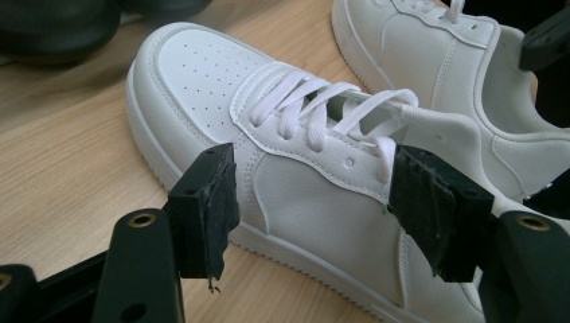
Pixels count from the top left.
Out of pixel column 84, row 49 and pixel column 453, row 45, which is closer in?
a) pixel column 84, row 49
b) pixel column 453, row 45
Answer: a
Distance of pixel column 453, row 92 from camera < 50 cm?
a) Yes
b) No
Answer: a
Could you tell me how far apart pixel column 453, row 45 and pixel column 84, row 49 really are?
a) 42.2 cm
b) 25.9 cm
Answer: b
